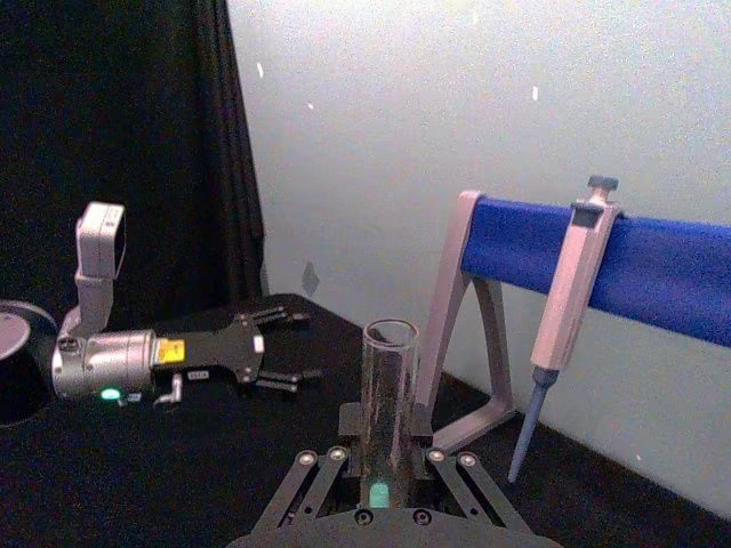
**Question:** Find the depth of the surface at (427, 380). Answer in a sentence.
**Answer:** The camera is 42.8 cm from the surface at (427, 380).

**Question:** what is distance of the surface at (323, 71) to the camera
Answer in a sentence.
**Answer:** Its depth is about 72.3 cm.

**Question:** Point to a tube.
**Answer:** (388, 394)

